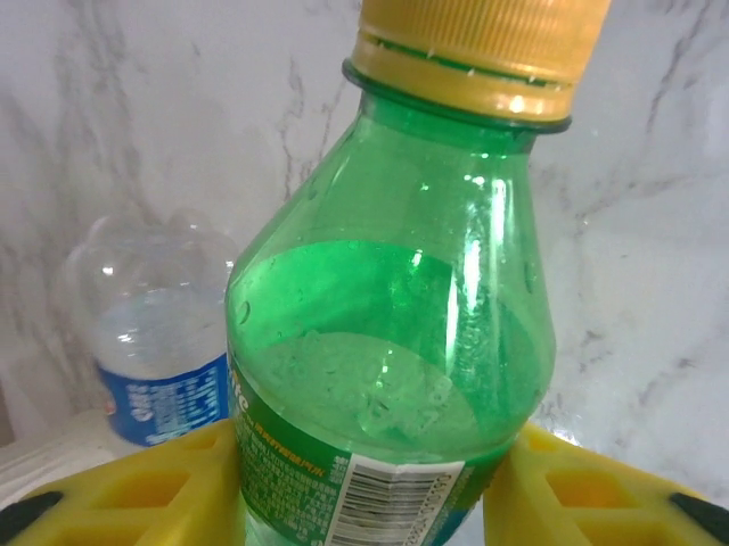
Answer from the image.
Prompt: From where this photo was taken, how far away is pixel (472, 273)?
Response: 74mm

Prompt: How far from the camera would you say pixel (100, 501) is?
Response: 64mm

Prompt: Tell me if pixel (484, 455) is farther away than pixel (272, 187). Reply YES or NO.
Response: NO

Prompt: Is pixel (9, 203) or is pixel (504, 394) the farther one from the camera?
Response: pixel (9, 203)

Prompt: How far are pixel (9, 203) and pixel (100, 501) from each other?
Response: 330mm

